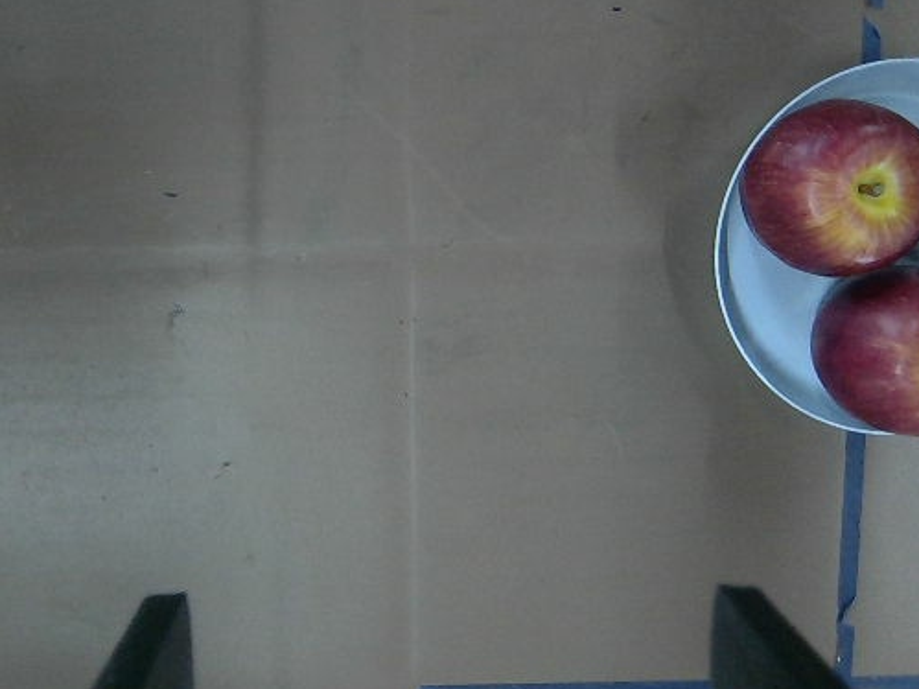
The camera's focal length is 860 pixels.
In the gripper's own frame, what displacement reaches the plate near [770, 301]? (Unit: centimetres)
Using the gripper's own axes, the move from the fingertips to the plate near [770, 301] is 17.8 cm to the right, 3.2 cm up and 27.1 cm forward.

